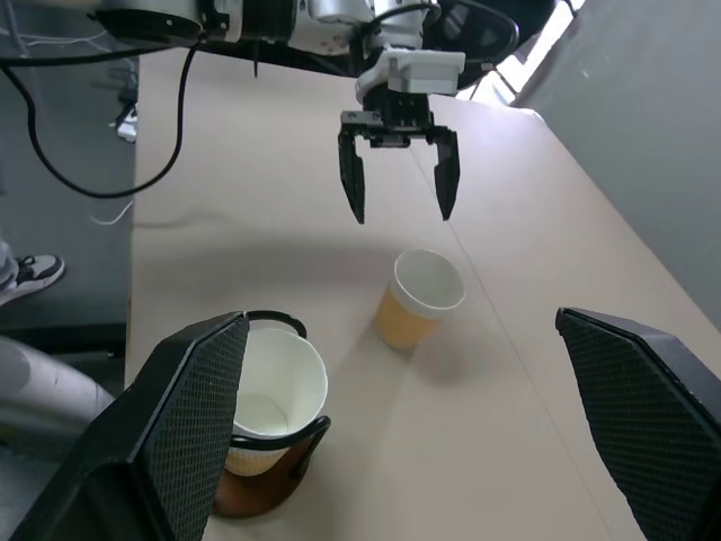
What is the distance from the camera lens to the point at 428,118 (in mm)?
372

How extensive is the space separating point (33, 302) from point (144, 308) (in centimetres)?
94.7

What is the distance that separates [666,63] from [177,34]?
3.178 ft

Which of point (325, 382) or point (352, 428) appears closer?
point (325, 382)

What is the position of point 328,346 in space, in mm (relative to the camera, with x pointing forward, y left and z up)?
(428, 25, -73)

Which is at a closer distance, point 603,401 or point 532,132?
point 603,401

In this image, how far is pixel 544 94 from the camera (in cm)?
112.7

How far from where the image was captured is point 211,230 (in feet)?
1.563

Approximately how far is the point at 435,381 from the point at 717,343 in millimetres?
511

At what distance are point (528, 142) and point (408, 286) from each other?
58.2 centimetres

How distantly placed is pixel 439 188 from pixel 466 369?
0.192 metres

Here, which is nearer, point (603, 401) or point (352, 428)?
point (603, 401)

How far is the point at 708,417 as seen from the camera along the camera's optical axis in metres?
0.061

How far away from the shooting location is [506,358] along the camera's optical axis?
49.0cm

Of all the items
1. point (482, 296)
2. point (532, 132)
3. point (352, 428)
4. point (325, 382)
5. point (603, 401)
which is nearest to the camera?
point (603, 401)

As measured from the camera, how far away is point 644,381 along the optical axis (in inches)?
2.86

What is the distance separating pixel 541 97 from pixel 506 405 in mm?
959

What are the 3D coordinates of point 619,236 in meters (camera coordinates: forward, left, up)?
(0.767, -0.461, 0.060)

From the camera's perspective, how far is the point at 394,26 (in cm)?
37.0

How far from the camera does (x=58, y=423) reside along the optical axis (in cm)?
48.9

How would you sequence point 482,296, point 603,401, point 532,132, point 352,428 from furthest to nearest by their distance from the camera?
point 532,132
point 482,296
point 352,428
point 603,401

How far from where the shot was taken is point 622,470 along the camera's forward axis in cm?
7.9

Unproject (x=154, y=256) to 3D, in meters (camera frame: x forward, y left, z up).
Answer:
(0.433, 0.196, 0.014)
